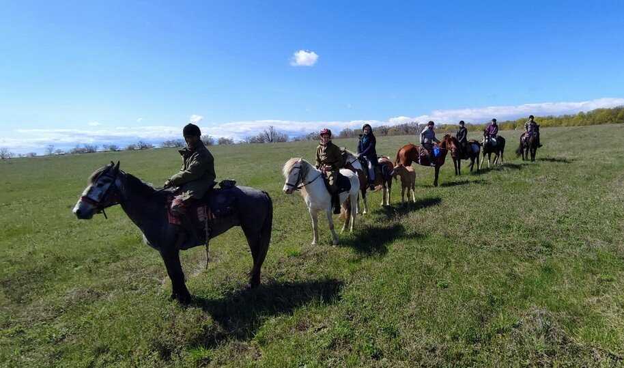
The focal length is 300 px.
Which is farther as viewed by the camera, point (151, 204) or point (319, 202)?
point (319, 202)

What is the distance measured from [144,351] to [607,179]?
17.9m

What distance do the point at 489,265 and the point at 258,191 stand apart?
5.14 metres

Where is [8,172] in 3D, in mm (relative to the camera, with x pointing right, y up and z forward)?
(-44033, 1684, 43844)

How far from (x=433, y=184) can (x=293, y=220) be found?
26.5 ft

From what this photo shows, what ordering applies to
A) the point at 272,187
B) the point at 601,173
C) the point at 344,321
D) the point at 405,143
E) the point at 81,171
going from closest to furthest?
the point at 344,321 → the point at 601,173 → the point at 272,187 → the point at 81,171 → the point at 405,143

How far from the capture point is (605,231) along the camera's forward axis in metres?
7.29

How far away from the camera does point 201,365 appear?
181 inches

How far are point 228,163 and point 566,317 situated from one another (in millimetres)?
41539

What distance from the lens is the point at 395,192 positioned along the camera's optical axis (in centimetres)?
1518

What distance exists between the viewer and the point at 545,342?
407 cm

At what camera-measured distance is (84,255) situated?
409 inches

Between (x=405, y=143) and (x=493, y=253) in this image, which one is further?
(x=405, y=143)

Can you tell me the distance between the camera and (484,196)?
11352 millimetres

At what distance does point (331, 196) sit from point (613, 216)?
763 cm

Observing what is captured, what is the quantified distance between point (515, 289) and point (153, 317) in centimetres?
663

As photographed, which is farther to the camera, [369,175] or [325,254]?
[369,175]

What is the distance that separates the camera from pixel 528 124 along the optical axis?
20312 millimetres

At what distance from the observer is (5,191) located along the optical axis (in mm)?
28156

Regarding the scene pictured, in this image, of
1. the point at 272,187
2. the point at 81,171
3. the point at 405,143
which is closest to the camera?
the point at 272,187

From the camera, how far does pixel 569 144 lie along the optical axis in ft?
106

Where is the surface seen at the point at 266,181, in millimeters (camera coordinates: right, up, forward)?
(-3618, 163, 24078)

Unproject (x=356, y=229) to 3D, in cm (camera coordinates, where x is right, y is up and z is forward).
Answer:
(143, -148, 978)
